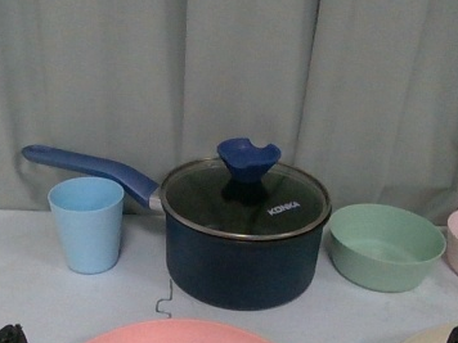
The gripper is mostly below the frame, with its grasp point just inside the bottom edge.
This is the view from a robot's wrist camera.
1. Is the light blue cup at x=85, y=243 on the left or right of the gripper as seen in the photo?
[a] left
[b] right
[a]
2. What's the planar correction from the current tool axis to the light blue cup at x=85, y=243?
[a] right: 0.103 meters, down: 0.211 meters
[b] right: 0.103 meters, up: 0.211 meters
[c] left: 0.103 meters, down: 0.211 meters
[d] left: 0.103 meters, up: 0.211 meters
[c]
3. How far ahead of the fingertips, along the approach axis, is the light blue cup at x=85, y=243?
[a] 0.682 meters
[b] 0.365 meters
[b]
